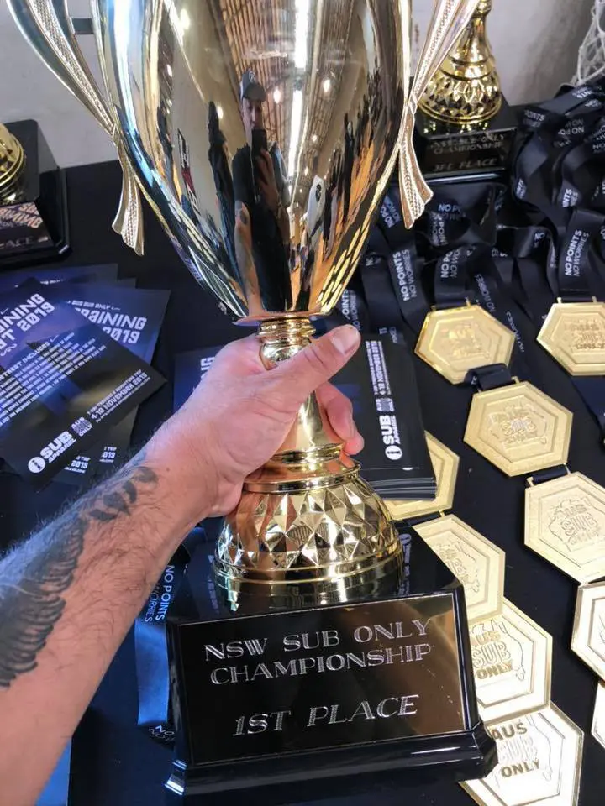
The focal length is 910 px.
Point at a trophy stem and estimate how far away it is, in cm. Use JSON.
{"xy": [305, 515], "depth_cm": 51.2}
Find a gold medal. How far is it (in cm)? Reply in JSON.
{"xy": [510, 664], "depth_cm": 59.5}
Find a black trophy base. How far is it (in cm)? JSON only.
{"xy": [323, 693], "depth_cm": 50.0}
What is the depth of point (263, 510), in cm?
52.0
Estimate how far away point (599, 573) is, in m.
0.629
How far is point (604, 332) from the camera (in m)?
0.754
